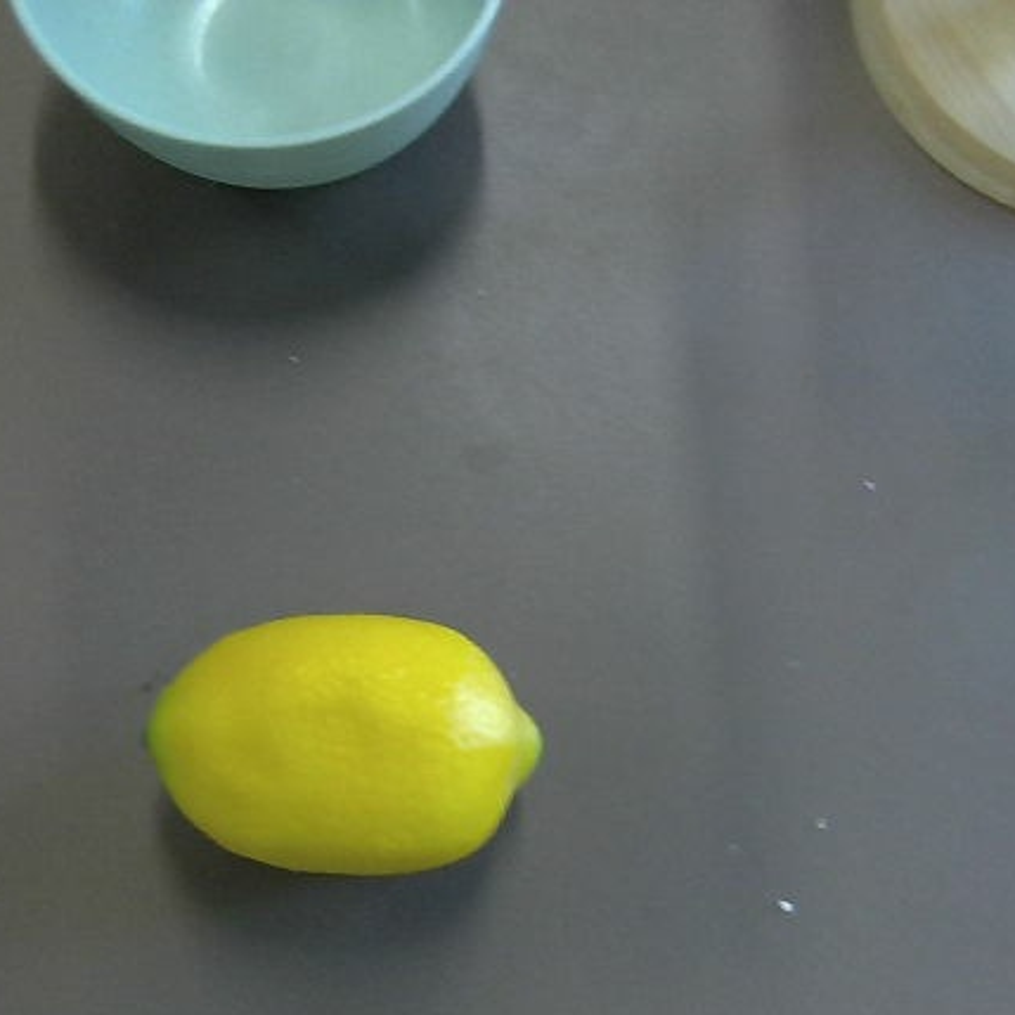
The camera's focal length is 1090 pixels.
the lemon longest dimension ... 9.2 centimeters
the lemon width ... 5.7 centimeters
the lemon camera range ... 23.6 centimeters
